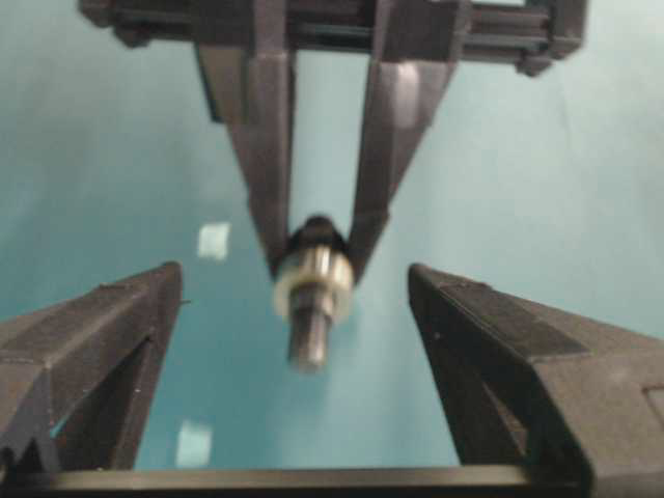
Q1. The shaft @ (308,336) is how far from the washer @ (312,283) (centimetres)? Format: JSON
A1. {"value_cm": 1.7}

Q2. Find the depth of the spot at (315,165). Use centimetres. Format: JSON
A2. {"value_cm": 31.6}

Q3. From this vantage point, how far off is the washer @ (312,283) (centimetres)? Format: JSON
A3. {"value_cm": 19.5}

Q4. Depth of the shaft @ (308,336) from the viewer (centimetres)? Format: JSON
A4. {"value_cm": 18.7}

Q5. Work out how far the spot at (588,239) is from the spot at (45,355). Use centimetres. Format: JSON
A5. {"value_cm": 28.7}

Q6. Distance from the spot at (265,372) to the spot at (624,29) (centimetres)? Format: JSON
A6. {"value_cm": 30.9}

